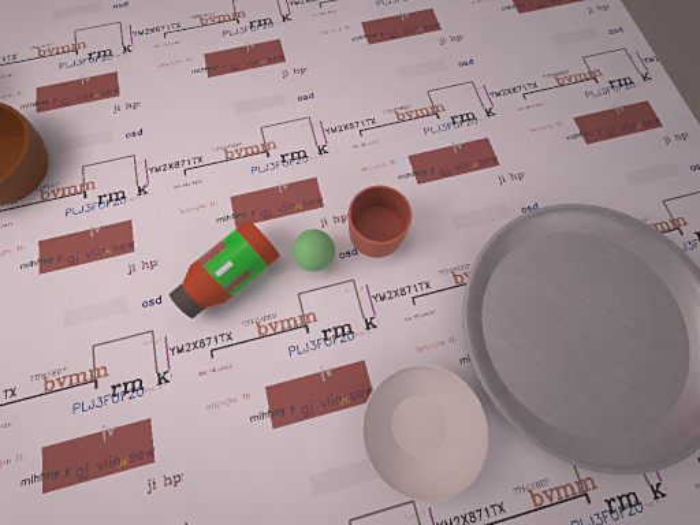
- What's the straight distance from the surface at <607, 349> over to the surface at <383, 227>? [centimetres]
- About 23.2 centimeters
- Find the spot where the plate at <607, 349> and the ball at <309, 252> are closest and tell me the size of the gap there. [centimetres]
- About 12.2 centimeters
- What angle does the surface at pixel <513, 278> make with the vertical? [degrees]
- About 90°
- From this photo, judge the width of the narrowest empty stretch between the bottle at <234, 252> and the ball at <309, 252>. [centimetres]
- About 1.2 centimeters
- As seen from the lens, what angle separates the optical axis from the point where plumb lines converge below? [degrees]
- About 17°
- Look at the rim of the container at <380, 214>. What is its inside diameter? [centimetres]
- About 5.3 centimeters
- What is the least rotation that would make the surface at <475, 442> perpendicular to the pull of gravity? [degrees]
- About 45°
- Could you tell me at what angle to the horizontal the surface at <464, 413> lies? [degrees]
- About 40°
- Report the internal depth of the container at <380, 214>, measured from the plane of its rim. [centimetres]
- About 3.9 centimeters
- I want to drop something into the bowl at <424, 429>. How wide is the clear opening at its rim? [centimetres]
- About 9.8 centimeters
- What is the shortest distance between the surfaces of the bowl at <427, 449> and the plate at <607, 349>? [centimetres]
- About 1.0 centimeters
